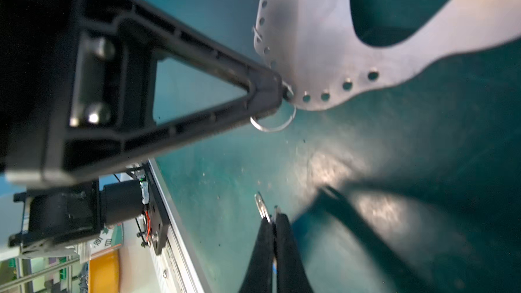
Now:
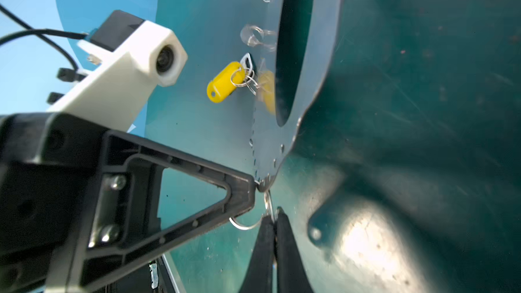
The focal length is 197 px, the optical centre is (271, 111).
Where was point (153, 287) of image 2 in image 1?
[144, 202]
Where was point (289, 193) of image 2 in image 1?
[325, 120]
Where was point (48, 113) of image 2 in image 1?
out of view
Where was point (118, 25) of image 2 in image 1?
out of view
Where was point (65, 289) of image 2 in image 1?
moved
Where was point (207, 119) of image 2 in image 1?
[212, 26]
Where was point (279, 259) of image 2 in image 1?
on the gripper
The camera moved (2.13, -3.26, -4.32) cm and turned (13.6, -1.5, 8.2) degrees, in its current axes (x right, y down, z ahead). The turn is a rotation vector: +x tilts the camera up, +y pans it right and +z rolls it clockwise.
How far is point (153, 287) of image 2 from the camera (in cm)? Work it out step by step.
Same point in image 1: (144, 202)
Lens distortion: small, but non-square pixels can throw off triangulation
Estimated depth ≈ 33.4 cm
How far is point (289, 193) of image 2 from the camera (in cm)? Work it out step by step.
Same point in image 1: (325, 120)
Lens distortion: small
Corrected for the turn = (325, 120) rotated by (-13.6, 1.5, -8.2) degrees = (337, 160)
Disparity in x = 337 - 289 = 48 px
Pixels from centre = 337 - 271 = 66 px
Depth = (focal length × move right - pixels from centre × move ahead) / disparity = (197 × 2.13 - 66 × (-4.32)) / 48 = (419.61 - (-285.12)) / 48 = 704.73 / 48 = 14.7 cm
